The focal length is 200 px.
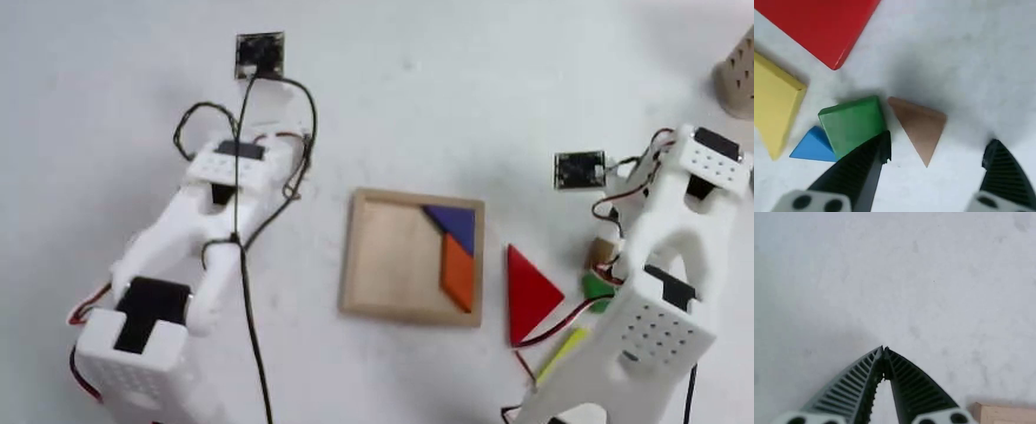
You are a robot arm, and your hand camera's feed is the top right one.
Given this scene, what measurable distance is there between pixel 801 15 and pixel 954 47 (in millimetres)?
83

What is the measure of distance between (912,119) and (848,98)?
4.4 centimetres

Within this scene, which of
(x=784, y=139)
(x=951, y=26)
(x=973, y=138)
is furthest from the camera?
(x=784, y=139)

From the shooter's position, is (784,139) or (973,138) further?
(784,139)

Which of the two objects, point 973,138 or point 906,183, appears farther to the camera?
point 906,183

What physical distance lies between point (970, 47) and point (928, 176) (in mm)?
89

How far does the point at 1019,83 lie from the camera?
0.106 meters

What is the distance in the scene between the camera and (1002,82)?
4.22 inches

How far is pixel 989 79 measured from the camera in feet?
0.354

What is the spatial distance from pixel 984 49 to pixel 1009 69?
0.65 inches

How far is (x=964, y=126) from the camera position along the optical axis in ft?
0.396

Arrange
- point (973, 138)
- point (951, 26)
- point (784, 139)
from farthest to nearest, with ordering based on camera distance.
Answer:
point (784, 139) → point (973, 138) → point (951, 26)

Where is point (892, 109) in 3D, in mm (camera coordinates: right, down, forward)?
(-5, 2, 126)

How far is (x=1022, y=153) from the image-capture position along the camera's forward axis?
0.120 meters

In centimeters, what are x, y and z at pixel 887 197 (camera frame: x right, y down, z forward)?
(-1.0, 7.1, 15.4)

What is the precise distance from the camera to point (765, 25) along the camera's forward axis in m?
0.122

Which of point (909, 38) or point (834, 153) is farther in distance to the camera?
point (834, 153)

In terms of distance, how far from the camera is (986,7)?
9.6 centimetres

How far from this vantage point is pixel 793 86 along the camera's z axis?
0.124m

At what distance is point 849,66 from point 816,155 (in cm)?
6.8

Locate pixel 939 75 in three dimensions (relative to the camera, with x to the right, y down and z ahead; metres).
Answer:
(0.022, -0.017, 0.112)

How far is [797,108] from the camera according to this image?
13.6cm
